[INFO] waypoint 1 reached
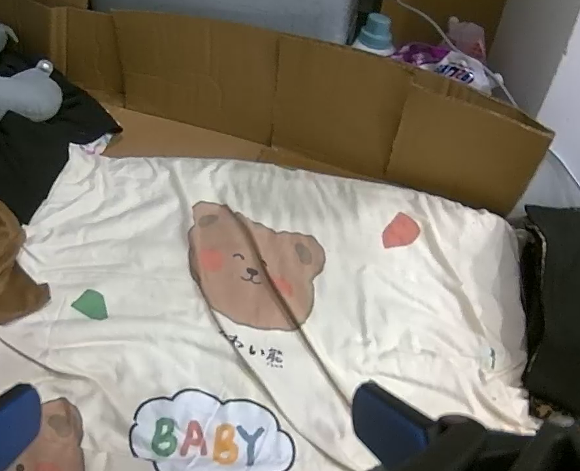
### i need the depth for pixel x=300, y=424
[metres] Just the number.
0.511

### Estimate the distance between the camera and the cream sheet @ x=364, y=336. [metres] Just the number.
0.583

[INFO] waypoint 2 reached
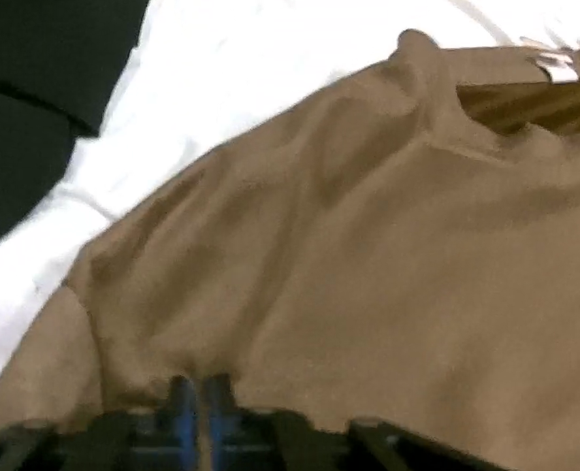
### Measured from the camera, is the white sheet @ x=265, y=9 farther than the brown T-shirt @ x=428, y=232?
yes

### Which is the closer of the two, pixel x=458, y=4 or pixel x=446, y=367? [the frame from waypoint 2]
pixel x=446, y=367

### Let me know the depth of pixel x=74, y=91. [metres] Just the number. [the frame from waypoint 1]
0.753

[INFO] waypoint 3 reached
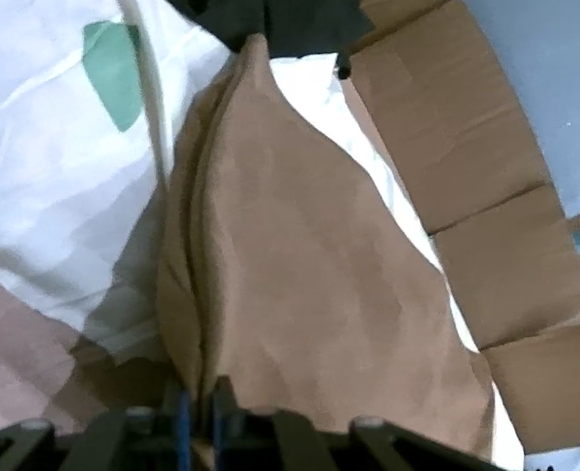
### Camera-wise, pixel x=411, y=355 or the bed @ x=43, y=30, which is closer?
bed @ x=43, y=30

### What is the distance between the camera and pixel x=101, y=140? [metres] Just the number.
0.238

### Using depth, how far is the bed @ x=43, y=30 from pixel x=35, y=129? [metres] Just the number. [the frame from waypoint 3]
0.065

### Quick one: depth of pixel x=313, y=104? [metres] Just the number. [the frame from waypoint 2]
0.183

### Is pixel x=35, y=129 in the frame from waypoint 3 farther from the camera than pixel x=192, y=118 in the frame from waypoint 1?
no

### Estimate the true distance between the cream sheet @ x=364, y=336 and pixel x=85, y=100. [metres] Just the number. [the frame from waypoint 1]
0.589

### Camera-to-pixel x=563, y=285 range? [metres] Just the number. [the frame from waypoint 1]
0.550

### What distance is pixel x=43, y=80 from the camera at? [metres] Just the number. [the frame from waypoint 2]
0.172

